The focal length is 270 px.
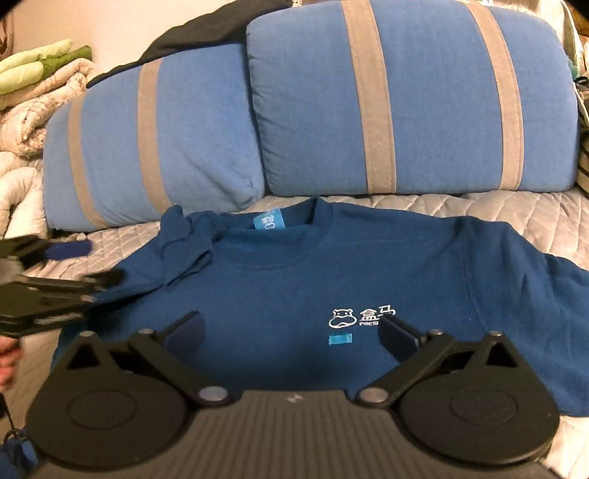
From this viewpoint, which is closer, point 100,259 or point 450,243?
point 450,243

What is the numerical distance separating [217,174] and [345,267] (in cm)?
24.2

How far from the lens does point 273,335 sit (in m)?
0.24

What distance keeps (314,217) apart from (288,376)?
189mm

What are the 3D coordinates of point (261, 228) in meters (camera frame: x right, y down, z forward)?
(-0.038, -0.027, 0.346)

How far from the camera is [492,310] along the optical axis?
186 millimetres

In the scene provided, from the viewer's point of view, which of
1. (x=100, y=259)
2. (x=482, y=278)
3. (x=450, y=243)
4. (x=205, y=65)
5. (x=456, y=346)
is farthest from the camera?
(x=100, y=259)

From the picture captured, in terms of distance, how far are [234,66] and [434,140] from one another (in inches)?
12.57

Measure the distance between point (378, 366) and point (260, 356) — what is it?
98 mm

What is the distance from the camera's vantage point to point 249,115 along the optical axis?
0.38 metres

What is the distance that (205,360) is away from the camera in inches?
8.89

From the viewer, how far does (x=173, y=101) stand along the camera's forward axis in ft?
1.21

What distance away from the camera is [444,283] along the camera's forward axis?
23.1cm

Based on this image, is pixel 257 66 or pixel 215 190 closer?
pixel 257 66

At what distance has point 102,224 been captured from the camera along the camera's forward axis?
48.6cm

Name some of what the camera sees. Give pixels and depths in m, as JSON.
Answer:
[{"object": "dark blue T-shirt", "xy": [279, 280], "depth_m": 0.289}, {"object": "dark garment", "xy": [206, 33], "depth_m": 0.348}]

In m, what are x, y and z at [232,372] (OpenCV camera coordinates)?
(-0.050, 0.103, 0.213)

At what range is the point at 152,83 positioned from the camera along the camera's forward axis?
14.22 inches
